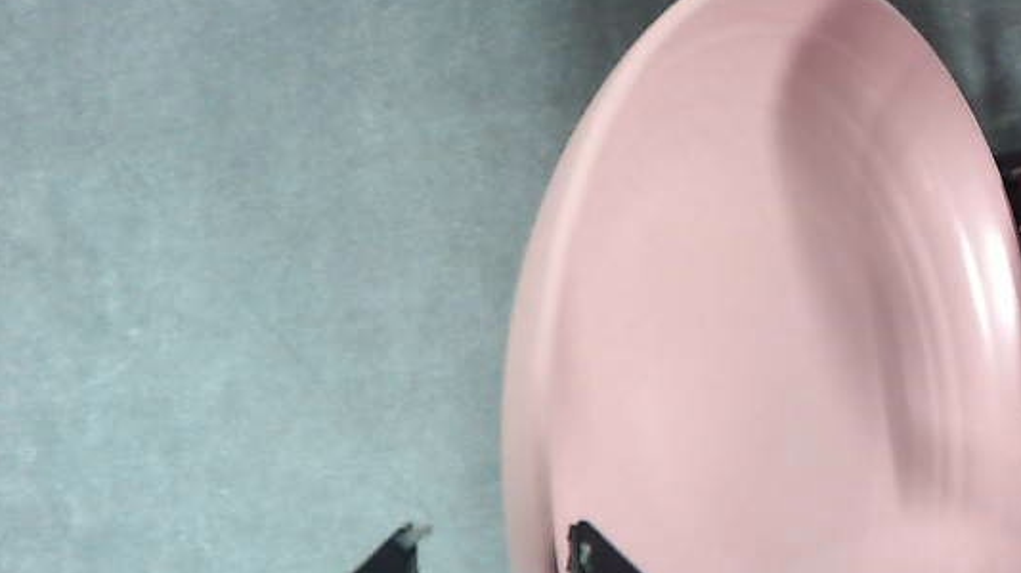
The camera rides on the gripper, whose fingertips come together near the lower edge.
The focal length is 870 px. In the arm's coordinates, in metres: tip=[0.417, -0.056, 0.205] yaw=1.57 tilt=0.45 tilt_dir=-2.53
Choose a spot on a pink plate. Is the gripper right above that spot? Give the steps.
Pink plate: at (775, 367)
Spot straight below the gripper: (508, 547)
Gap right in the picture ≈ 0.041 m
Gap up in the picture ≈ 0.024 m
Picture right, in the arm's axes = (cos(yaw), sin(yaw)) = (cos(1.57), sin(1.57)) = (0.001, 1.000)
Picture up, in the arm's axes = (-sin(yaw), cos(yaw)) = (-1.000, 0.001)
Move = gap right * picture right + gap up * picture up = 0.041 * (0.001, 1.000) + 0.024 * (-1.000, 0.001) = (-0.024, 0.041) m
Goal = tip + move = (0.417, -0.056) + (-0.024, 0.041) = (0.393, -0.015) m
Length of the move = sqrt((-0.024)^2 + 0.041^2) = 0.048 m
Lined up (within 0.02 m)? 0.048 >= 0.02, so no
